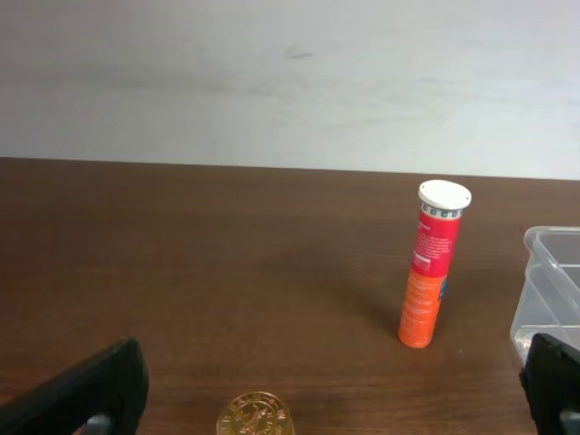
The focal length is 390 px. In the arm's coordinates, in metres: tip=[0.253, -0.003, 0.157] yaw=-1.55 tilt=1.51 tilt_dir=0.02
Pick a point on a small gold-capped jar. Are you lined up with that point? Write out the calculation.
Small gold-capped jar: at (256, 415)
Spot straight below the gripper: below the image
Offset right in the image ≈ -0.044 m
Offset up in the image ≈ 0.094 m
Image right, in the arm's axes = (cos(yaw), sin(yaw)) = (cos(-1.55), sin(-1.55)) = (0.021, -1.000)
Image up, in the arm's axes = (-sin(yaw), cos(yaw)) = (1.000, 0.021)
Move = offset right × image right + offset up × image up = -0.044 × (0.021, -1.000) + 0.094 × (1.000, 0.021) = (0.093, 0.046) m
Target = tip + move = (0.253, -0.003) + (0.093, 0.046) = (0.346, 0.043) m
Length of the move = √(0.093² + 0.046²) = 0.104 m
Lined up (within 0.02 m)? 0.104 ≥ 0.02, so no
